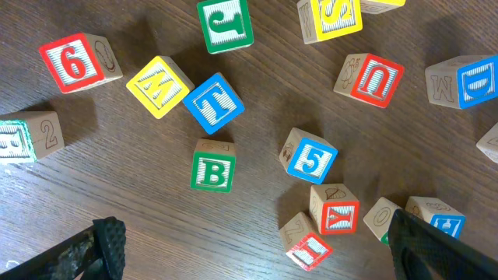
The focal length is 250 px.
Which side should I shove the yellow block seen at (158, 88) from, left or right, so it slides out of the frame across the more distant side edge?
Left.
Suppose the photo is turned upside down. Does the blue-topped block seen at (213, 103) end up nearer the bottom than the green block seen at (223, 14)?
No.
